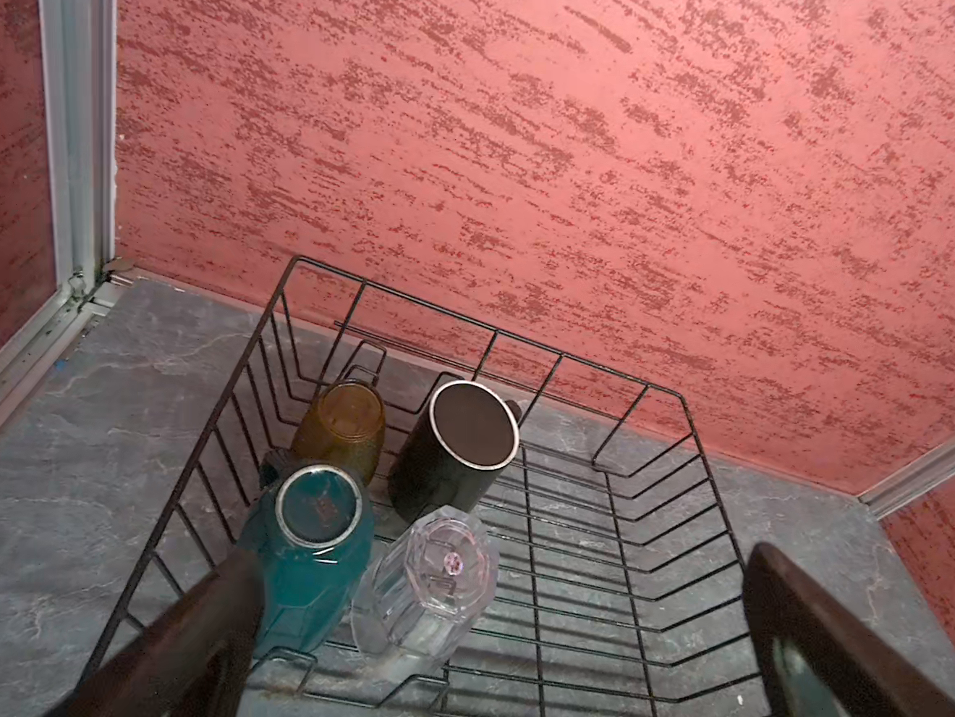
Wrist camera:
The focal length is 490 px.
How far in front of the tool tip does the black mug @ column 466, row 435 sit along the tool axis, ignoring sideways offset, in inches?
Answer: Around 9.1 in
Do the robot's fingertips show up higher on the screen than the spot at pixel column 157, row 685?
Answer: Yes
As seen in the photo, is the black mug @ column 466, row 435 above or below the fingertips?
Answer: Above
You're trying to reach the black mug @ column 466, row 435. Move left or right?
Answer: Left
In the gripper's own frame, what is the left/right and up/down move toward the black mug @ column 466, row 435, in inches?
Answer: Left 1.1 in; down 6.9 in
